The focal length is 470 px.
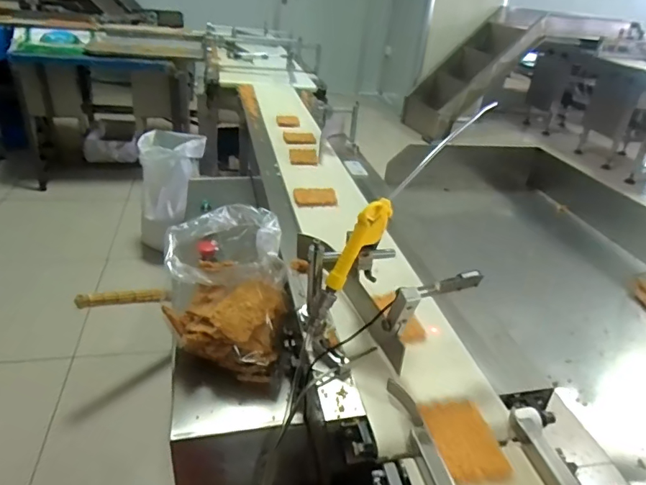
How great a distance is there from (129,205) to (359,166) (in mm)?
1531

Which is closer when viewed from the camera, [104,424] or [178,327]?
[178,327]

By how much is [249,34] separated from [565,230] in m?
1.963

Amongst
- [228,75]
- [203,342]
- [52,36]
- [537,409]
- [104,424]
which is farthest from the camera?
[52,36]

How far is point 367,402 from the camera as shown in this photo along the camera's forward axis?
0.543 meters

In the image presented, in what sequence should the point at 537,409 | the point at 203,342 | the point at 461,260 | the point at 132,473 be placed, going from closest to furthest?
1. the point at 537,409
2. the point at 203,342
3. the point at 461,260
4. the point at 132,473

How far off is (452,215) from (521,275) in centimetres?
23.2

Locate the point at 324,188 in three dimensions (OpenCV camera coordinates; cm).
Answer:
(0.2, -11.8, 102.3)

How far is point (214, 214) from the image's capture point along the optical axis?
0.739 meters

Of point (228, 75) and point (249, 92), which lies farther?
point (228, 75)

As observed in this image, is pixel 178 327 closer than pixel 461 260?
Yes

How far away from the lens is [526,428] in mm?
501

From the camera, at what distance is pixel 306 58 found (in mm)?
2135

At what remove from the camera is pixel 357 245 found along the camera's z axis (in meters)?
0.599

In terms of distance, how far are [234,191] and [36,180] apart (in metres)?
1.597

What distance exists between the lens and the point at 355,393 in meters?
0.554

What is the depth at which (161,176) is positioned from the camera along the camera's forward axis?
1.834 metres

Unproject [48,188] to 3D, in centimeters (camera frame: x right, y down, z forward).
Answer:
(-135.5, -26.5, 233.0)

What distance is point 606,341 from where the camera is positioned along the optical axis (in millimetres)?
686

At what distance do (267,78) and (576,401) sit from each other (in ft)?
5.470

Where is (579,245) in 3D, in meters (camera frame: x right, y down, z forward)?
(0.522, 0.005, 0.961)

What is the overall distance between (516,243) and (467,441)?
1.737 ft

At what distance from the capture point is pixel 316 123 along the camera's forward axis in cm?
142.3
